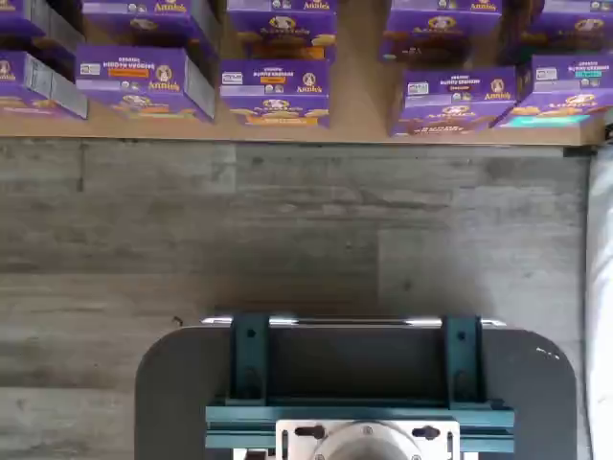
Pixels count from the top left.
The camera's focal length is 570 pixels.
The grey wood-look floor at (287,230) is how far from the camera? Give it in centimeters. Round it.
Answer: approximately 100 centimeters
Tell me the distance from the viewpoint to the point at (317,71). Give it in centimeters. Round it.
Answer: approximately 72 centimeters
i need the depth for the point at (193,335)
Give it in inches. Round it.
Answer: approximately 26 inches
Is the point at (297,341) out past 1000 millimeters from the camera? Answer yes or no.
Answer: no
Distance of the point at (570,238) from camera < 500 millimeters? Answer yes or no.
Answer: no
